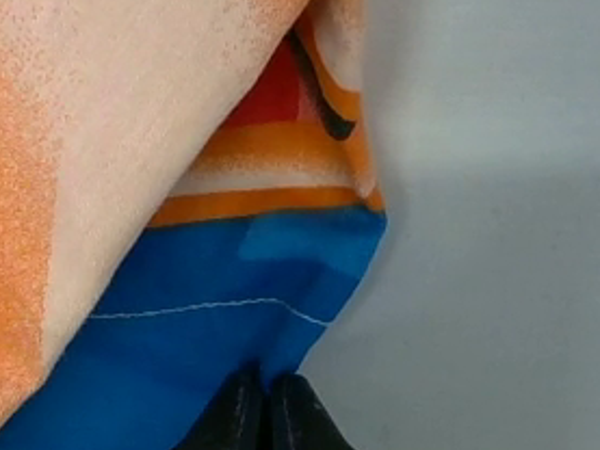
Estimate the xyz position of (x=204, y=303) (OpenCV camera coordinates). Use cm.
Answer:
(-1.6, 1.3, 14.3)

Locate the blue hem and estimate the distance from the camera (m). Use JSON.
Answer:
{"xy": [230, 329], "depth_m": 0.144}

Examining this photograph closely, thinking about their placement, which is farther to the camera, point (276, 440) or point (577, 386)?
point (577, 386)

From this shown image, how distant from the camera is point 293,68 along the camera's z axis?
0.133 metres

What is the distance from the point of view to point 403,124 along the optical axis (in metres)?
0.135

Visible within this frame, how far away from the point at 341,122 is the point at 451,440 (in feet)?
0.192

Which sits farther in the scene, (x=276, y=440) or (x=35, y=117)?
(x=35, y=117)

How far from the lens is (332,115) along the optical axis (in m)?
0.134

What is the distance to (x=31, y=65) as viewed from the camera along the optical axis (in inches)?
5.21

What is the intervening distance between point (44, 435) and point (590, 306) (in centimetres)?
9.7

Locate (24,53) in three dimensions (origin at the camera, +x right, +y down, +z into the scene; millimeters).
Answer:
(-43, -27, 132)

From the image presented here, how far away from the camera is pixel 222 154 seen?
0.138 m

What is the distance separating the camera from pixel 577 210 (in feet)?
0.447

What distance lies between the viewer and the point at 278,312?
0.143 meters

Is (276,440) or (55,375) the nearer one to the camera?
(276,440)

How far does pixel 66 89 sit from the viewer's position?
13.2cm
